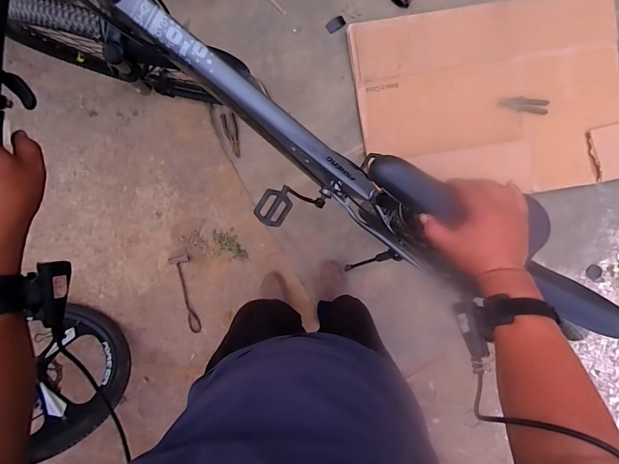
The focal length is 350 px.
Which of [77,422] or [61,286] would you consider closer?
[61,286]

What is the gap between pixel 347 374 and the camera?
0.41 meters

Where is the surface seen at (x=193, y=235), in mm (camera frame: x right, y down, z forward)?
(-439, 14, 1307)

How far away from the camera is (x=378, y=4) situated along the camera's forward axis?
1.23 metres

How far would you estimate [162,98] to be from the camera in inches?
49.48

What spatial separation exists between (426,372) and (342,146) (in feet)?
3.00

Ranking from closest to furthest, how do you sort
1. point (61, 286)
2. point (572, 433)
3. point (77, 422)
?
1. point (572, 433)
2. point (61, 286)
3. point (77, 422)

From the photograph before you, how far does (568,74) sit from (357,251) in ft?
3.17

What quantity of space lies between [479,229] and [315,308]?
94.5 cm

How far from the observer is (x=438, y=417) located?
131.6 centimetres

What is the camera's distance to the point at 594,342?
134.1cm

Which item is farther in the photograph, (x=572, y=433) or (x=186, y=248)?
(x=186, y=248)

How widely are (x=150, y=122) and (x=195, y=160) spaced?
0.21 metres

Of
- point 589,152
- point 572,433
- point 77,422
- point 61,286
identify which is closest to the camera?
point 572,433

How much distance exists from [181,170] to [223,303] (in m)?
0.53

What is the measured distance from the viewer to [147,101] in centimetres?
125.3

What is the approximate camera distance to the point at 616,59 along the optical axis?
1.22 metres

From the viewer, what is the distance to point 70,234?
50.77 inches

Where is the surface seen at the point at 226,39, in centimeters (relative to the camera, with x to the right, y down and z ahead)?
(-29.8, -68.7, 123.3)

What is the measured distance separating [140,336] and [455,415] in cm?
122.3

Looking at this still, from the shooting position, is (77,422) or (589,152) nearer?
(77,422)

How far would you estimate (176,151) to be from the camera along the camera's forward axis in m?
1.28

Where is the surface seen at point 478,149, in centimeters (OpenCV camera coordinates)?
(62.0, -30.5, 126.8)
